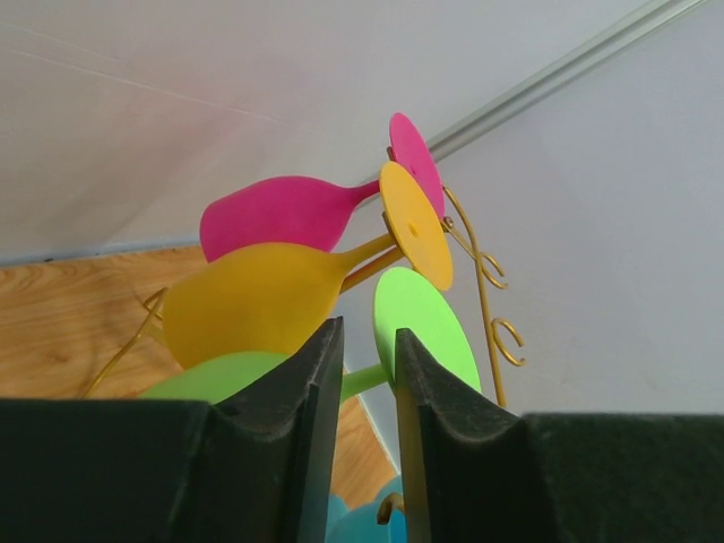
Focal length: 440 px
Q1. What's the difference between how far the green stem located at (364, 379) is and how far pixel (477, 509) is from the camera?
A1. 4.7 in.

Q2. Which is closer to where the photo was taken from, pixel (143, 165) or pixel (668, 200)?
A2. Pixel (143, 165).

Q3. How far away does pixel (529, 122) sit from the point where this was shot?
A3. 24.6 in.

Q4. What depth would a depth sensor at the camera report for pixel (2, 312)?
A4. 14.1 in.

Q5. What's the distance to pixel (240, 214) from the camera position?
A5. 12.5 in.

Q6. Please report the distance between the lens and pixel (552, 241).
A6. 25.2 in.

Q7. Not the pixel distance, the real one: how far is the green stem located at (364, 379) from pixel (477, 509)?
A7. 4.8 in.

